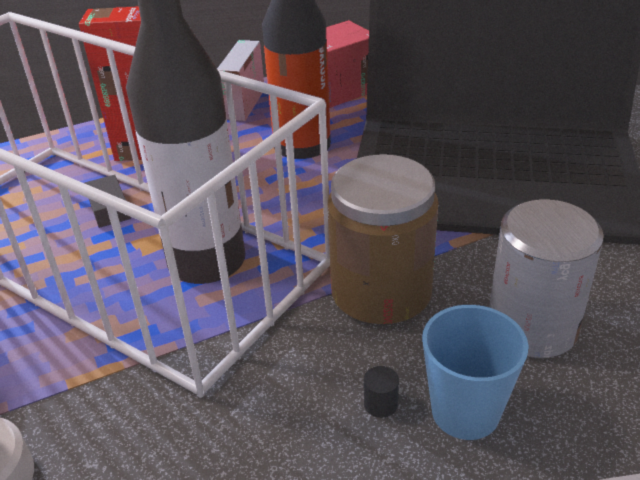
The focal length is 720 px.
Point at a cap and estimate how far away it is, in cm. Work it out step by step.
Position in the image: (381, 391)
Edges: (381, 366), (381, 417)
Size in pixels = 417 - 366 = 51 px
True size: about 3.8 cm
Distance = focal length * true size / size in pixels = 720 * 3.8 / 51 = 53.6 cm
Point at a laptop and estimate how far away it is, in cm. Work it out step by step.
Position in the image: (509, 105)
Edges: (365, 122), (629, 122)
Size in pixels = 629 - 365 = 264 px
True size: about 30.2 cm
Distance = focal length * true size / size in pixels = 720 * 30.2 / 264 = 82.4 cm
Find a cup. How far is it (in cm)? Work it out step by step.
Position in the image: (472, 354)
Edges: (439, 426), (490, 308)
Size in pixels = sqrt((490 - 439)^2 + (426 - 308)^2) = 129 px
True size: about 9.4 cm
Distance = focal length * true size / size in pixels = 720 * 9.4 / 129 = 52.5 cm
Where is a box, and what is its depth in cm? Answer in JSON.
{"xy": [247, 67], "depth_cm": 89.1}
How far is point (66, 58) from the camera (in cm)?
117.5
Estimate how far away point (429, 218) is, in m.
0.563
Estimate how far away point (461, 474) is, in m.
0.503
